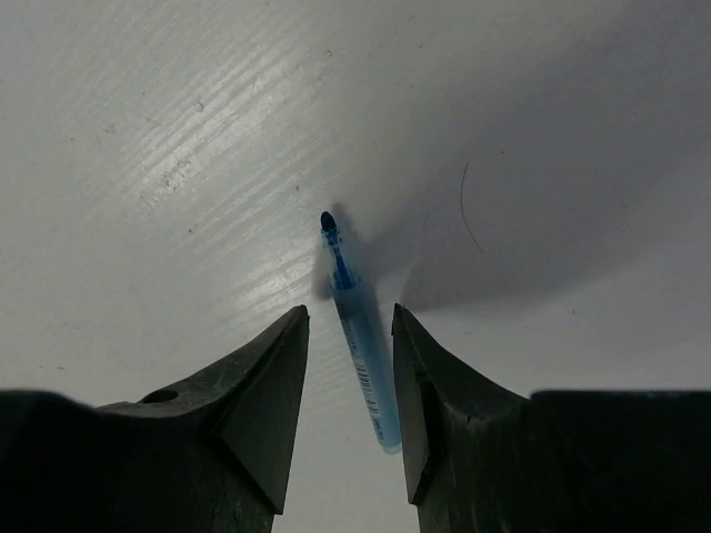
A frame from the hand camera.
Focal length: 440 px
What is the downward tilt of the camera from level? 60 deg
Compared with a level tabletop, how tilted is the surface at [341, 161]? 0 deg
